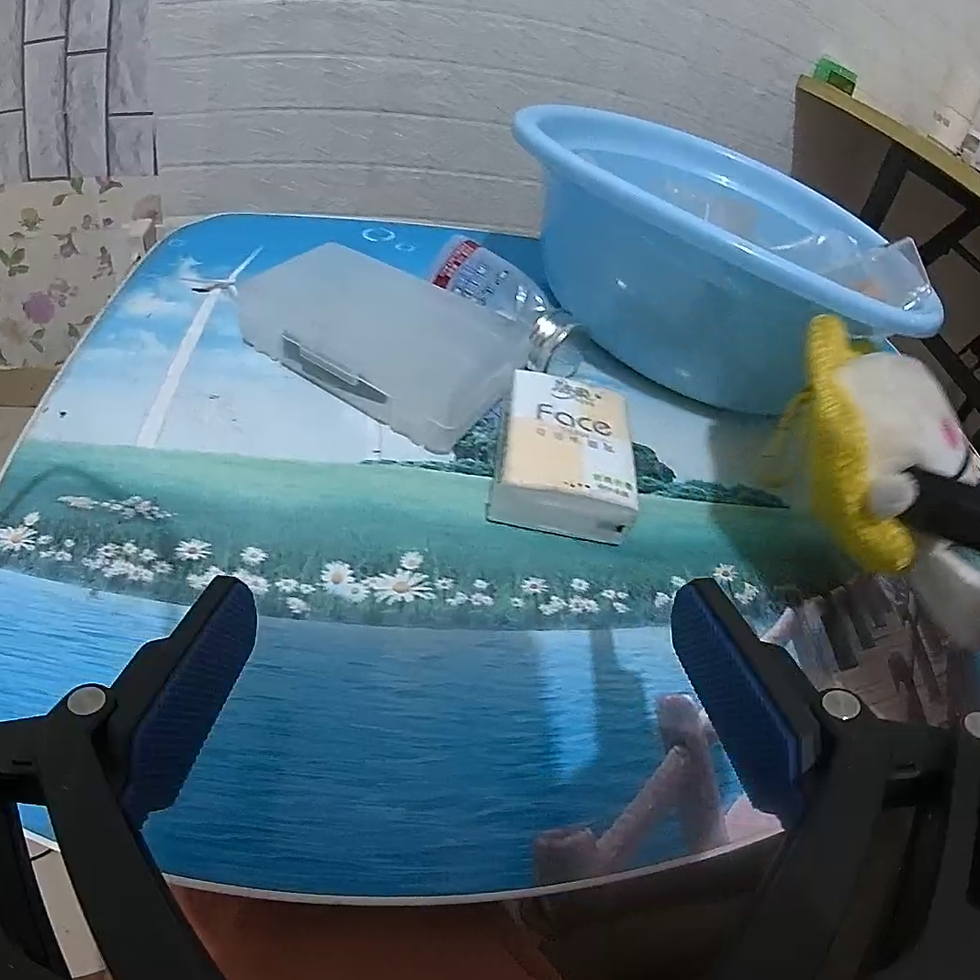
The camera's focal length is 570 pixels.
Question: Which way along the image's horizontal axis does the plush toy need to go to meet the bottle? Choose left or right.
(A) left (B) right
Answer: A

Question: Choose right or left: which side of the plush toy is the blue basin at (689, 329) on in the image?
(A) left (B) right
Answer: A

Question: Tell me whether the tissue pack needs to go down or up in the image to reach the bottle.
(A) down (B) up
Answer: B

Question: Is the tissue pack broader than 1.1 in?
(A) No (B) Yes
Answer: B

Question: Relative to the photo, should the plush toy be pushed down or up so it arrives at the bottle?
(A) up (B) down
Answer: A

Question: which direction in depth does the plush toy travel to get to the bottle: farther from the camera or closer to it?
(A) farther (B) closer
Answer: A

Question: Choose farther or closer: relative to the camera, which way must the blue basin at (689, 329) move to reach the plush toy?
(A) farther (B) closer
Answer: B

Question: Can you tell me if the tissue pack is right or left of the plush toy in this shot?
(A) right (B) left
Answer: B

